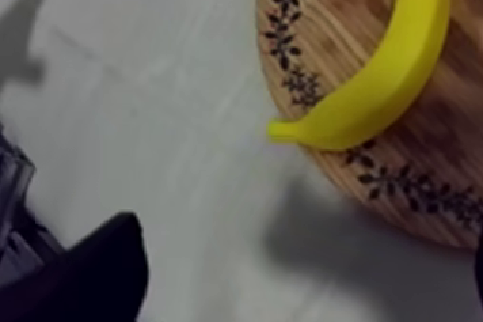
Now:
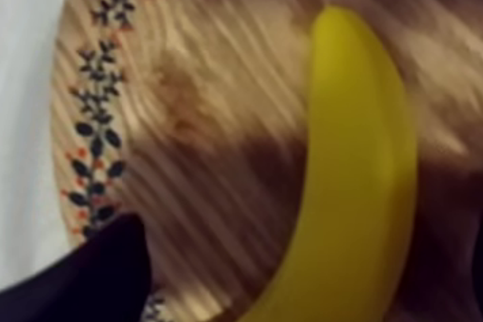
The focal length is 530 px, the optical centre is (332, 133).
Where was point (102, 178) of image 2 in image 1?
[287, 22]
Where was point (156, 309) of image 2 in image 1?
[313, 89]
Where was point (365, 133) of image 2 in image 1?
out of view
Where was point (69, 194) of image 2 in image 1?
[265, 33]
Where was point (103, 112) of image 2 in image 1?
out of view
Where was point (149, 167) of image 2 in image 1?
[315, 13]
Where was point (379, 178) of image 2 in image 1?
out of view
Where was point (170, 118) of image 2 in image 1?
out of view
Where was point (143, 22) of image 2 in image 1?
out of view
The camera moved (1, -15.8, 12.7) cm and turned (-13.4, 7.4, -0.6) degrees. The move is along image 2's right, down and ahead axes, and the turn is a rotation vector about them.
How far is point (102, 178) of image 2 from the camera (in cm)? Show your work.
Same point in image 1: (287, 22)
Lens distortion: too large to triangulate
Depth ≈ 16.5 cm
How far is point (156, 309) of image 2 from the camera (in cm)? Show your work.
Same point in image 1: (313, 89)
Lens distortion: too large to triangulate
Depth ≈ 16.7 cm
